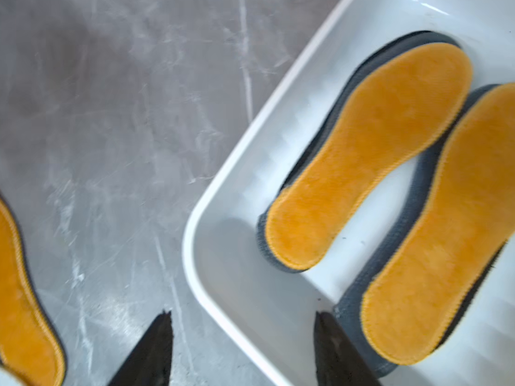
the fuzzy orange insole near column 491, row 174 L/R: right
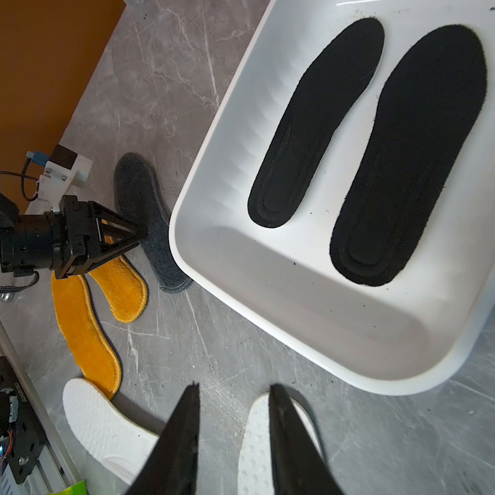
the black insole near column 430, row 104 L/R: right
